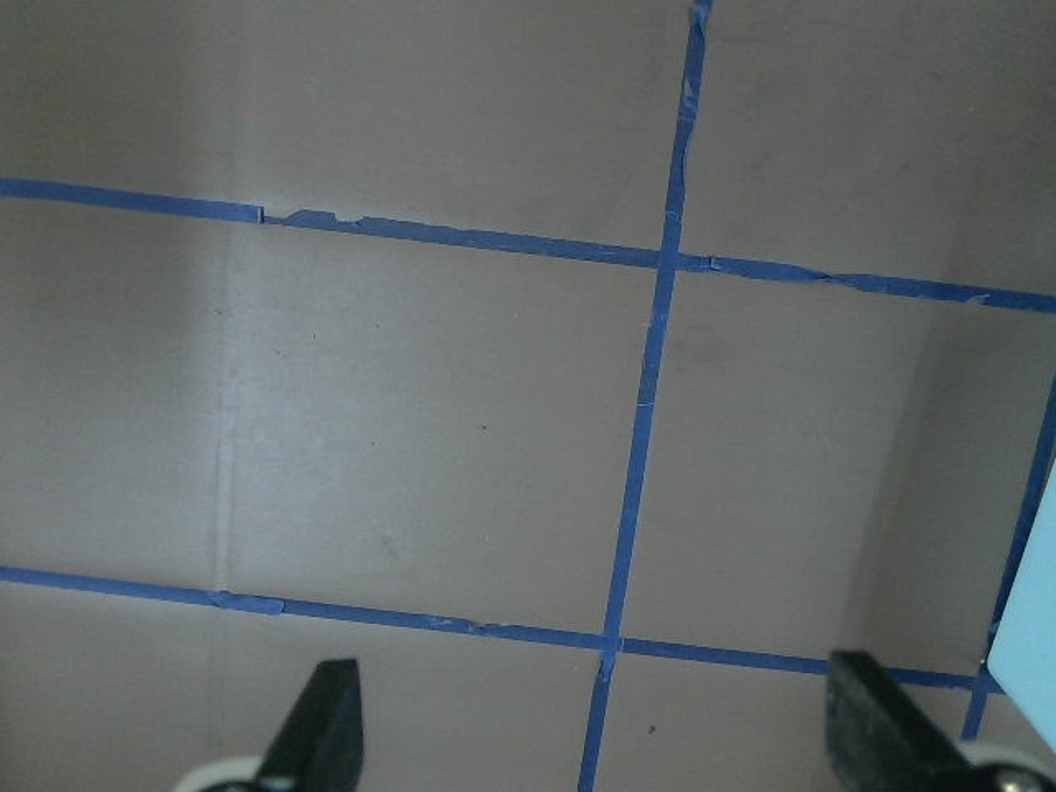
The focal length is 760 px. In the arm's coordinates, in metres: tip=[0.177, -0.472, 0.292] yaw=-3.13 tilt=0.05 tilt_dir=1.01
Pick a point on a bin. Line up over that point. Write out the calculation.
Bin: at (1033, 642)
Going straight down, the gripper lands at: (566, 426)
Gap right in the picture ≈ 0.264 m
Gap up in the picture ≈ -0.124 m
Picture right, in the arm's axes = (cos(yaw), sin(yaw)) = (cos(-3.13), sin(-3.13)) = (-1.000, -0.012)
Picture up, in the arm's axes = (-sin(yaw), cos(yaw)) = (0.012, -1.000)
Move = gap right · picture right + gap up · picture up = 0.264 · (-1.000, -0.012) + (-0.124) · (0.012, -1.000) = (-0.265, 0.121) m
Target = tip + move = (0.177, -0.472) + (-0.265, 0.121) = (-0.088, -0.351) m
Length of the move = √((-0.265)² + 0.121²) = 0.291 m
Lined up to begin with (within 0.02 m)? 0.291 ≥ 0.02, so no
